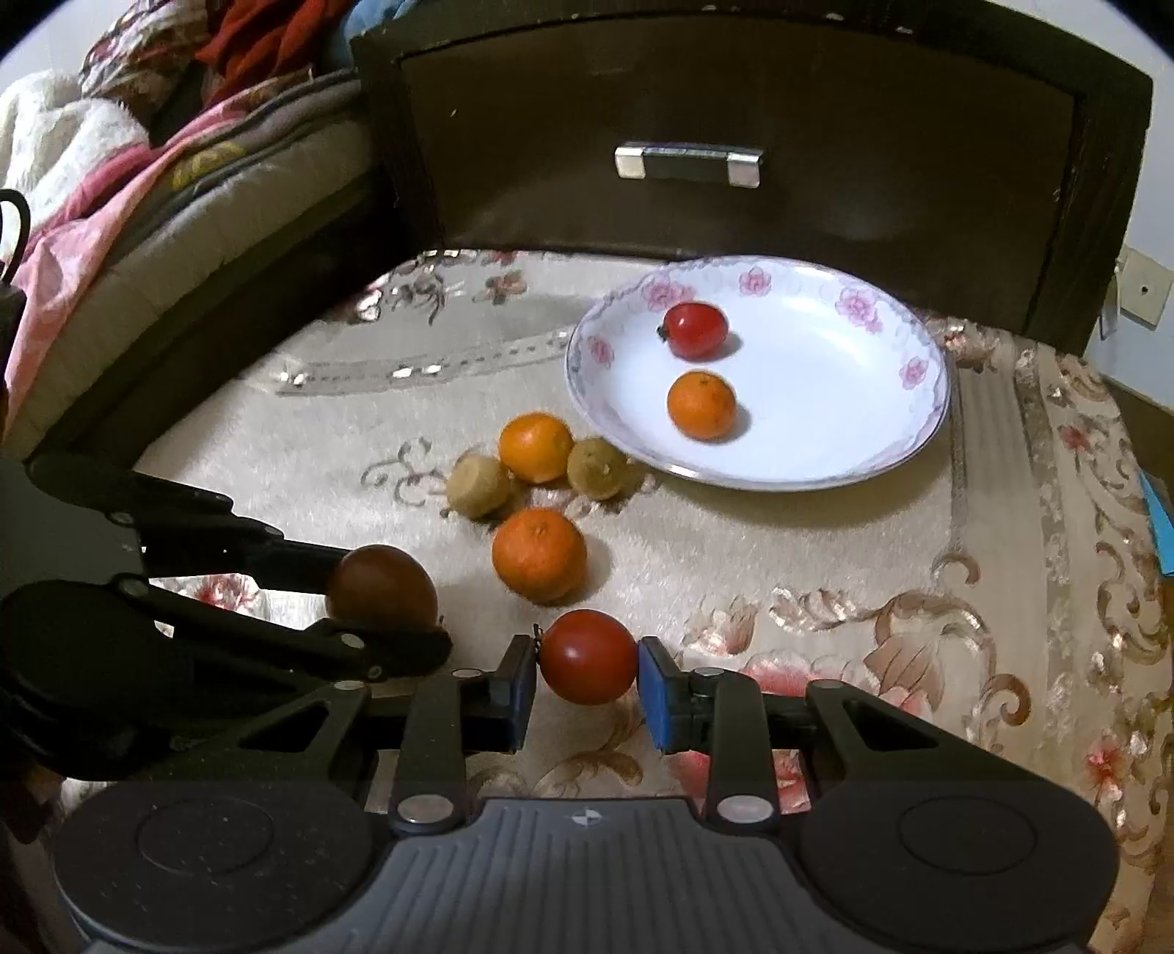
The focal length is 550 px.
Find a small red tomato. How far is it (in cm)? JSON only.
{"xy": [695, 329], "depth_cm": 25.7}
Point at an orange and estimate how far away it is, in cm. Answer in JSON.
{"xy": [540, 551], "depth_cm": 19.1}
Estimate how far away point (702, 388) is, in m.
0.22
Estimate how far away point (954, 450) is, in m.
0.21
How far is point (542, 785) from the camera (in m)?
0.16
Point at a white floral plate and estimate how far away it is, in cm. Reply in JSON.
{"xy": [837, 376], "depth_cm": 24.6}
